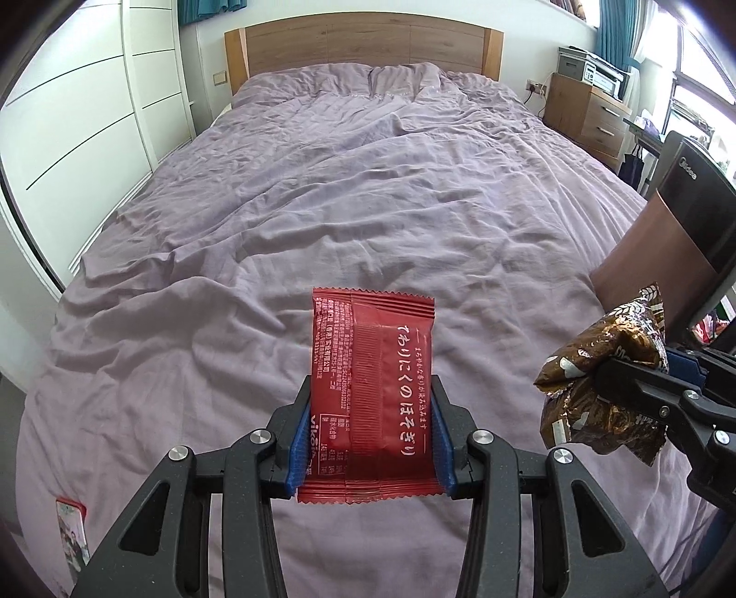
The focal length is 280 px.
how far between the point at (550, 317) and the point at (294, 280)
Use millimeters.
237 millimeters
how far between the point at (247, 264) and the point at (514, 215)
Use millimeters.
317 millimeters
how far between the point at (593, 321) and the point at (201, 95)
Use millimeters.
1938 millimeters
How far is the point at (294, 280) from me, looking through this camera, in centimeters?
24.3 centimeters
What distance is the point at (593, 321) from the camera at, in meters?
0.217 meters
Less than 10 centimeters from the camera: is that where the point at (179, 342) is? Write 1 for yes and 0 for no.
0
